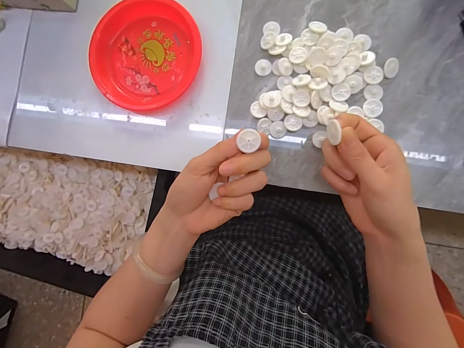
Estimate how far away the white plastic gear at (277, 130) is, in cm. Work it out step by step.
Opposite edges: (278, 120), (278, 139)
Actual span ≈ 2.3 cm
Span in the image = 139 - 120 = 19 px
Focal length ≈ 230 px
Distance = focal length × actual span / span in the image = 230 × 2.3 / 19 = 27.8 cm
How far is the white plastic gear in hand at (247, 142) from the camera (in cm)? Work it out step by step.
Opposite edges: (236, 141), (261, 141)
Actual span ≈ 2.3 cm
Span in the image = 261 - 236 = 25 px
Distance = focal length × actual span / span in the image = 230 × 2.3 / 25 = 21.2 cm
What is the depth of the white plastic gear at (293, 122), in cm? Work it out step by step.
Opposite edges: (283, 122), (302, 122)
Actual span ≈ 2.3 cm
Span in the image = 302 - 283 = 19 px
Distance = focal length × actual span / span in the image = 230 × 2.3 / 19 = 27.8 cm
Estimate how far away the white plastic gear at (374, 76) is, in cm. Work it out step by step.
Opposite edges: (363, 75), (383, 75)
Actual span ≈ 2.5 cm
Span in the image = 383 - 363 = 20 px
Distance = focal length × actual span / span in the image = 230 × 2.5 / 20 = 28.8 cm
